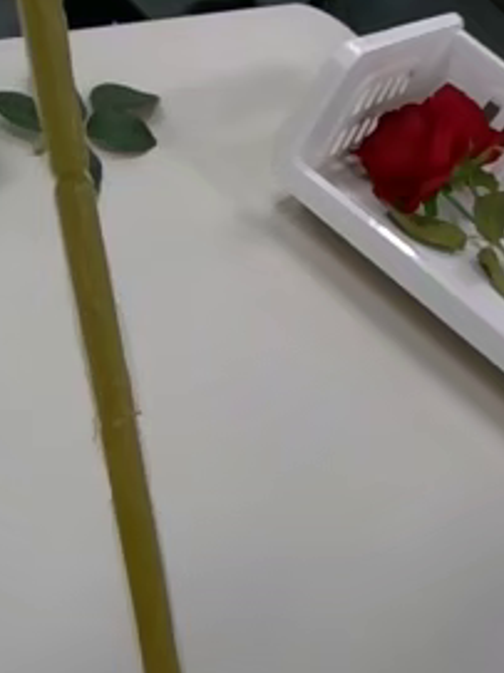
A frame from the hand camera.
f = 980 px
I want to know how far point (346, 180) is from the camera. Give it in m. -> about 0.732m
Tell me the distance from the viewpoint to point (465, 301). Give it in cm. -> about 63.8cm
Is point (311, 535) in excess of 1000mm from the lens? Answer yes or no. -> no
